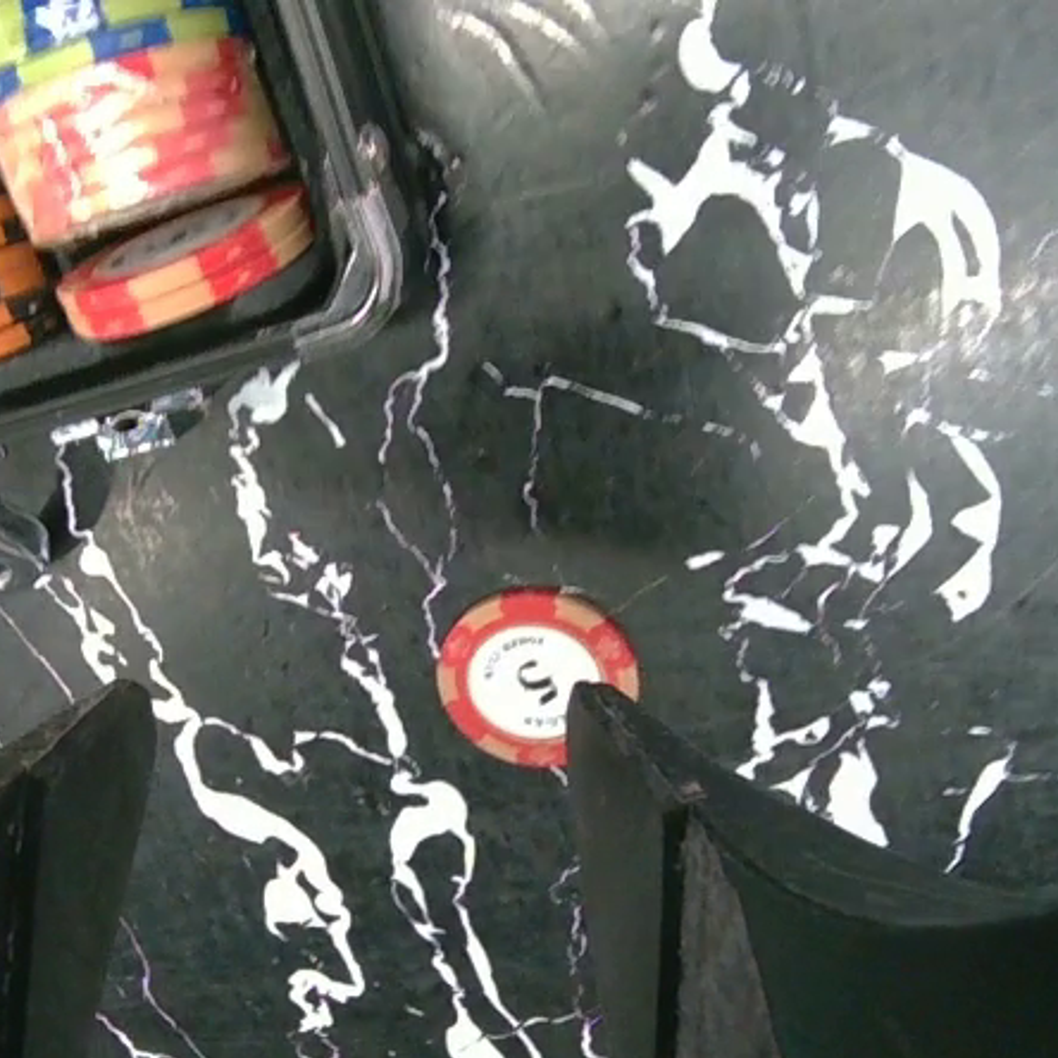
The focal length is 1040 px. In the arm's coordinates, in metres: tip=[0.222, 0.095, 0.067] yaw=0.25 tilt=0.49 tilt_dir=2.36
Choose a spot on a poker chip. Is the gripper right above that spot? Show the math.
Poker chip: pixel (534, 642)
Where the gripper would land: (441, 544)
Error right in the image ~ 0.019 m
Error up in the image ~ -0.017 m
Image right, in the arm's axes = (cos(yaw), sin(yaw)) = (cos(0.25), sin(0.25)) = (0.969, 0.247)
Image up, in the arm's axes = (-sin(yaw), cos(yaw)) = (-0.247, 0.969)
Move = error right * image right + error up * image up = 0.019 * (0.969, 0.247) + (-0.017) * (-0.247, 0.969) = (0.023, -0.012) m
Goal = tip + move = (0.222, 0.095) + (0.023, -0.012) = (0.245, 0.083) m
Length of the move = sqrt(0.023**2 + (-0.012)**2) = 0.026 m
Lined up (within 0.02 m)? 0.026 >= 0.02, so no
